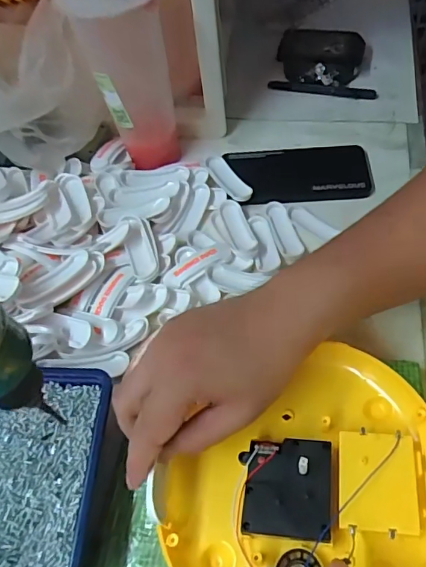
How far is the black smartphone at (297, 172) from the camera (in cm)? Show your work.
Opposite edges: (237, 176), (371, 168)
Actual span parallel to the image plane ≈ 14.3 cm
Span in the image = √((371 − 237)² + (176 − 168)²) = 134 px
Focal length ≈ 460 px
Distance = focal length × actual span / span in the image = 460 × 14.3 / 134 = 49.1 cm
